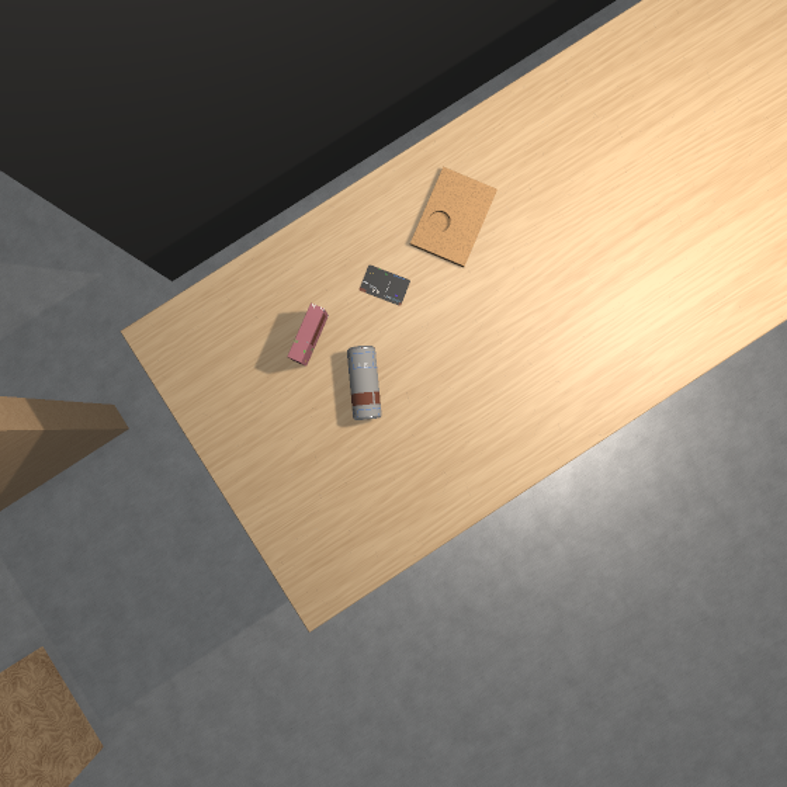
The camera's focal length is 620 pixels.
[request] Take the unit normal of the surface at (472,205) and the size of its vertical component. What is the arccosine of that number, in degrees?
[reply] 0
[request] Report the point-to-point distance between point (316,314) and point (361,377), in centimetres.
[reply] 13.9
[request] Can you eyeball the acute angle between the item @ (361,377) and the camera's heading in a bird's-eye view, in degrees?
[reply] 4
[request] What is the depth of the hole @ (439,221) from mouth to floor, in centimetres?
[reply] 0.9
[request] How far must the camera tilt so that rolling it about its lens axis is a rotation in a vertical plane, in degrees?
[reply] 87
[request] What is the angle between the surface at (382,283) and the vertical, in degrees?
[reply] 90
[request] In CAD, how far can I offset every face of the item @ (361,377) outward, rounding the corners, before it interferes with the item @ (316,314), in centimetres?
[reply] 6.1
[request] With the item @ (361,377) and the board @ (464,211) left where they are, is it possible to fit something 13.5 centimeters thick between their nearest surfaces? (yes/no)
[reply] Yes.
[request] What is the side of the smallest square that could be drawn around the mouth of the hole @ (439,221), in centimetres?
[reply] 4.2
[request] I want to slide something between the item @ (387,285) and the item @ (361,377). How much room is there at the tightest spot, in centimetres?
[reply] 9.5
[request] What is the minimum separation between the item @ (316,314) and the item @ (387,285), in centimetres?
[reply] 7.6
